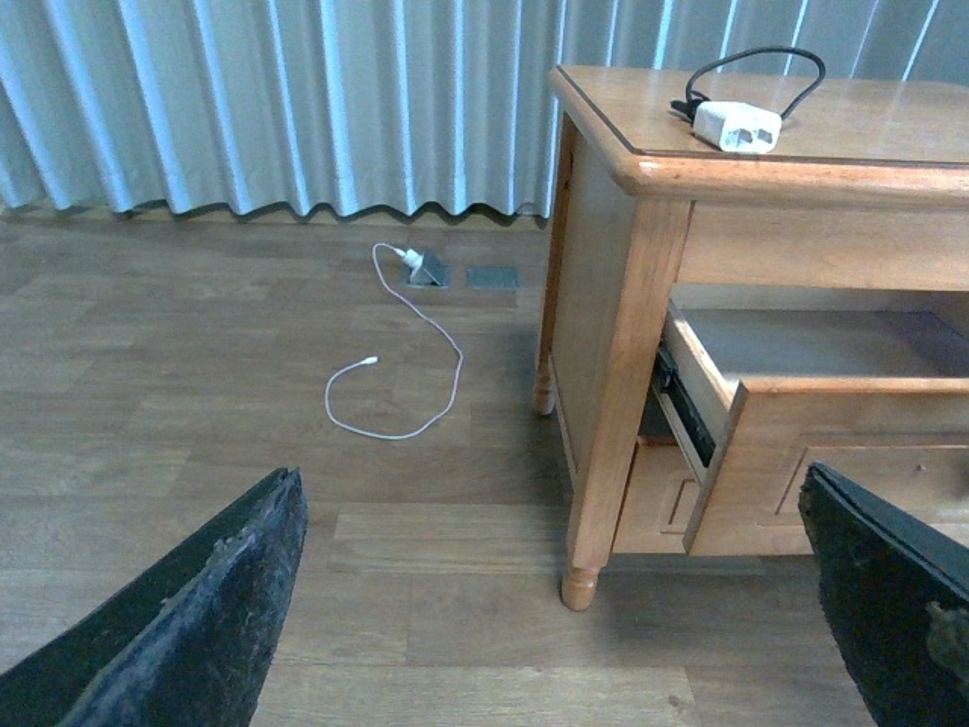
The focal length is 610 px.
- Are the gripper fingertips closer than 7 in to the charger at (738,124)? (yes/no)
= no
